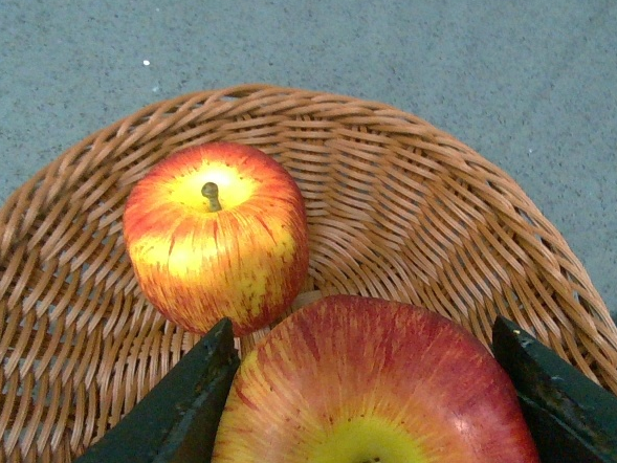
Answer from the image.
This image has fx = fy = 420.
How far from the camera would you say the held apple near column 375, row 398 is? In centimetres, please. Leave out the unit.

7.4

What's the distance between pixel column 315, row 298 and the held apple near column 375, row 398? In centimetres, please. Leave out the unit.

12.8

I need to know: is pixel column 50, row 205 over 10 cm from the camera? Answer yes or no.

Yes

